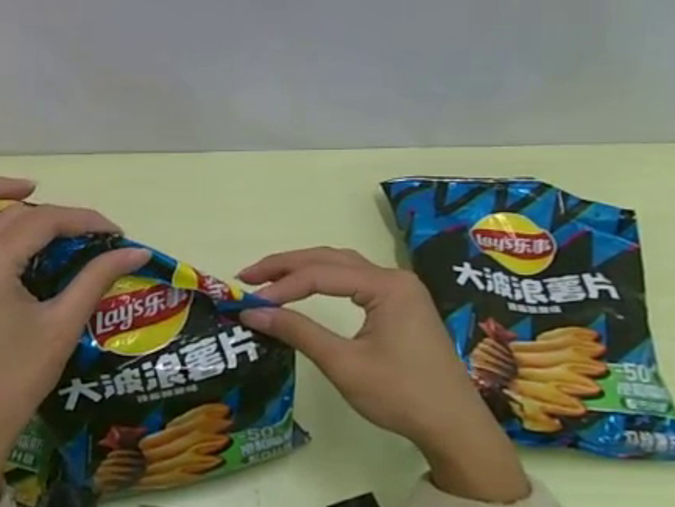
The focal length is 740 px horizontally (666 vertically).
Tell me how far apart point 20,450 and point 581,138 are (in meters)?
0.515

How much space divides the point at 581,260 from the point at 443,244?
0.306 feet

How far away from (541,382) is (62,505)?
0.985 feet

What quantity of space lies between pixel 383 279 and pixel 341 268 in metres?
0.022

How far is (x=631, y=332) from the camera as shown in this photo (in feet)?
1.823

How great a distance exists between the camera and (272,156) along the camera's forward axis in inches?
25.10

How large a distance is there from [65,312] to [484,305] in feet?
1.025

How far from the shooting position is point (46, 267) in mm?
347

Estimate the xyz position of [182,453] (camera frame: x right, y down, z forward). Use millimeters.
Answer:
(-90, 129, 441)

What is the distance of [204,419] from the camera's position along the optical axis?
434 mm

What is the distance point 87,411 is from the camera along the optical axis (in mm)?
397

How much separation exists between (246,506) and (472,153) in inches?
14.23

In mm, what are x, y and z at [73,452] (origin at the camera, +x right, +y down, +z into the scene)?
(-147, 125, 410)

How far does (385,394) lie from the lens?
0.388 m

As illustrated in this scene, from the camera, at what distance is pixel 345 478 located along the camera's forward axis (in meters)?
0.517

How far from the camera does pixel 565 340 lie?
547 millimetres

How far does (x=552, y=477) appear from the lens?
0.529m

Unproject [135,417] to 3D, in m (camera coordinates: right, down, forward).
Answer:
(-0.111, 0.102, 0.413)
